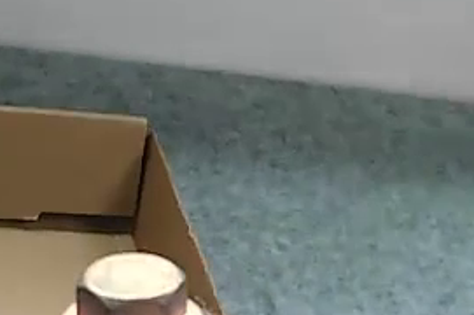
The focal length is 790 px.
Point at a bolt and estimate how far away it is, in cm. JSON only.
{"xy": [132, 293], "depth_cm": 10.7}
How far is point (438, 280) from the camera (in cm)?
45.5
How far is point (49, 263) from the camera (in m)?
0.373
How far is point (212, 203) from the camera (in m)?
0.444
